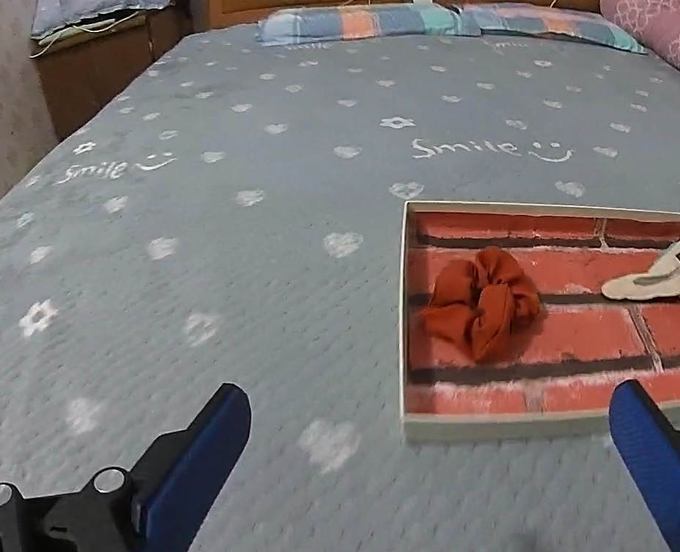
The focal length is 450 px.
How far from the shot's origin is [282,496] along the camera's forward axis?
0.258 meters

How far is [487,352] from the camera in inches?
12.06

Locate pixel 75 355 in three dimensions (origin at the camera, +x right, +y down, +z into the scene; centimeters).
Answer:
(-24.5, 7.1, 35.6)

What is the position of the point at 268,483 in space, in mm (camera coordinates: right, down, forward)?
(-50, 131, 266)

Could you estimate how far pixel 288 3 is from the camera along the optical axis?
1.474 metres

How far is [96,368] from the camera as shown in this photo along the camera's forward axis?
344mm

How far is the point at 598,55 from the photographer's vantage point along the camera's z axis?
1.049 meters

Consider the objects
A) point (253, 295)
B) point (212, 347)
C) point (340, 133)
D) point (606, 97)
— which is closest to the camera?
point (212, 347)

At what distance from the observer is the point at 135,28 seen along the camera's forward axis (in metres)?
1.339

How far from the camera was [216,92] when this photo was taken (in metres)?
0.886

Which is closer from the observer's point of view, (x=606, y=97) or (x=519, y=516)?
(x=519, y=516)

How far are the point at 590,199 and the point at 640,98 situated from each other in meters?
0.539

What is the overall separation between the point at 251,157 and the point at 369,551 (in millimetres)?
527

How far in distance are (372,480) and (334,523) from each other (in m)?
0.037

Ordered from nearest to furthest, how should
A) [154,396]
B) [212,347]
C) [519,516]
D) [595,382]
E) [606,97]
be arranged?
1. [519,516]
2. [595,382]
3. [154,396]
4. [212,347]
5. [606,97]

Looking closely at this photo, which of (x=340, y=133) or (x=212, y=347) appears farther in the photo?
(x=340, y=133)

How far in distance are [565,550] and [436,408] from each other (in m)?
0.130

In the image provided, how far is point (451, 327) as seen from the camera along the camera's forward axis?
0.321 m

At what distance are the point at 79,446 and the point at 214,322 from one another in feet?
0.521

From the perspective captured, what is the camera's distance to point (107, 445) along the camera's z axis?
28.7cm

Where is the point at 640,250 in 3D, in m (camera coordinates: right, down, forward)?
(0.306, -0.025, 0.389)

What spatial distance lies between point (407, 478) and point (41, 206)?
0.649 meters

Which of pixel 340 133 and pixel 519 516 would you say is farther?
pixel 340 133
